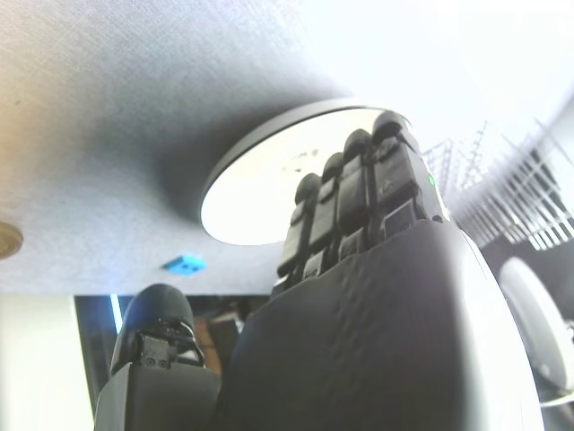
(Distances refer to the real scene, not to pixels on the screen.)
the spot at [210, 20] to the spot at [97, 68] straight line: 0.054m
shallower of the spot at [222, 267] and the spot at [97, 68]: The spot at [97, 68]
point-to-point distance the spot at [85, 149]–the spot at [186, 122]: 0.056m
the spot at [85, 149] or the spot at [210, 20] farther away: The spot at [85, 149]
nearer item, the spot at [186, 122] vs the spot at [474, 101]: The spot at [186, 122]
